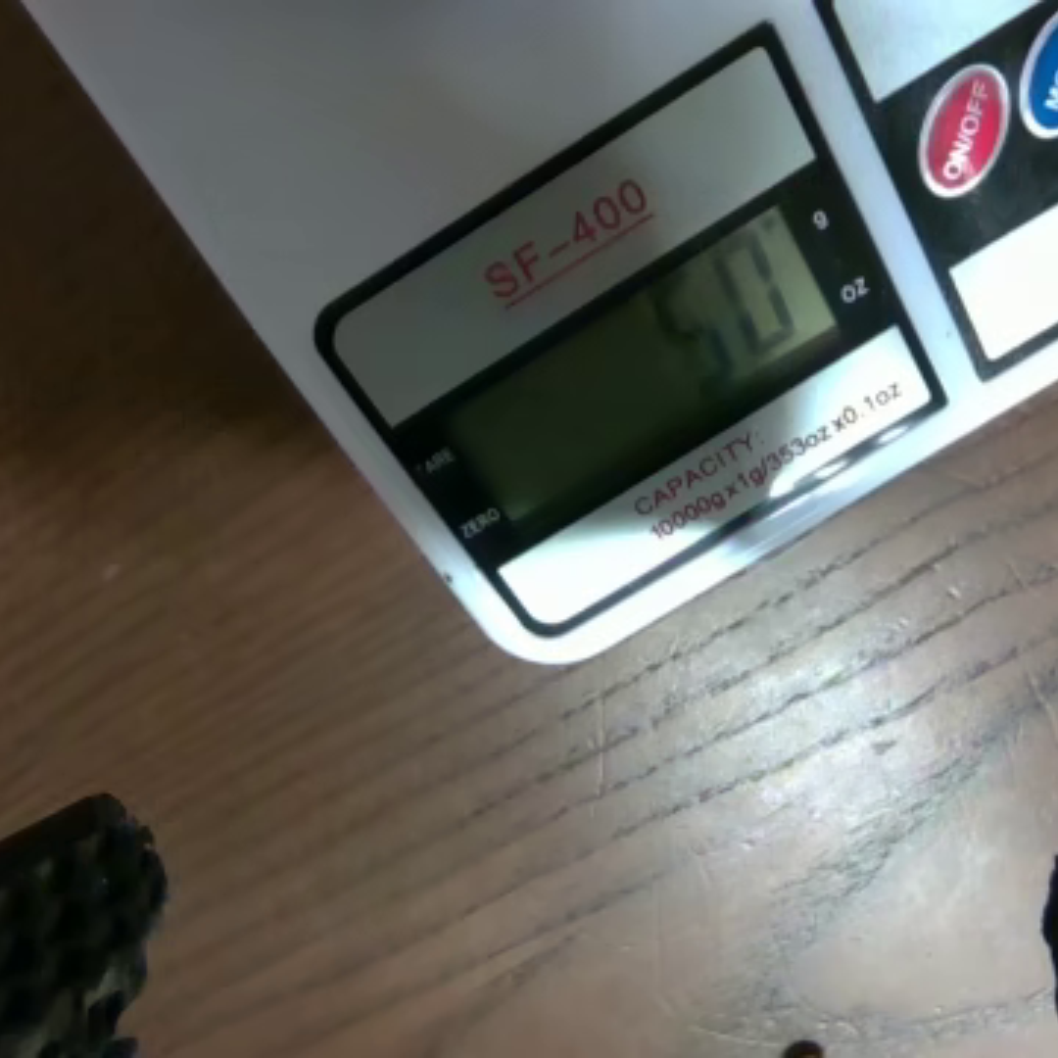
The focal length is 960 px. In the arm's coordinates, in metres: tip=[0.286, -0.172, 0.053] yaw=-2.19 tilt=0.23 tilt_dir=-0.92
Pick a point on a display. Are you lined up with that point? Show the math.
Display: at (674, 362)
Going straight down, the gripper lands at: (581, 678)
Offset right in the image ≈ 0.012 m
Offset up in the image ≈ 0.048 m
Image right, in the arm's axes = (cos(yaw), sin(yaw)) = (cos(-2.19), sin(-2.19)) = (-0.580, -0.814)
Image up, in the arm's axes = (-sin(yaw), cos(yaw)) = (0.814, -0.580)
Move = offset right × image right + offset up × image up = 0.012 × (-0.580, -0.814) + 0.048 × (0.814, -0.580) = (0.032, -0.038) m
Goal = tip + move = (0.286, -0.172) + (0.032, -0.038) = (0.318, -0.210) m
Length of the move = √(0.032² + (-0.038)²) = 0.050 m
Lined up (within 0.02 m)? 0.050 ≥ 0.02, so no
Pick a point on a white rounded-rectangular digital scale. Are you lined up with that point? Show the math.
White rounded-rectangular digital scale: at (653, 251)
Going straight down, the gripper lands at: (581, 678)
Offset right in the image ≈ 0.009 m
Offset up in the image ≈ 0.062 m
Image right, in the arm's axes = (cos(yaw), sin(yaw)) = (cos(-2.19), sin(-2.19)) = (-0.580, -0.814)
Image up, in the arm's axes = (-sin(yaw), cos(yaw)) = (0.814, -0.580)
Move = offset right × image right + offset up × image up = 0.009 × (-0.580, -0.814) + 0.062 × (0.814, -0.580) = (0.045, -0.043) m
Goal = tip + move = (0.286, -0.172) + (0.045, -0.043) = (0.331, -0.215) m
Length of the move = √(0.045² + (-0.043)²) = 0.062 m
Lined up (within 0.02 m)? 0.062 ≥ 0.02, so no
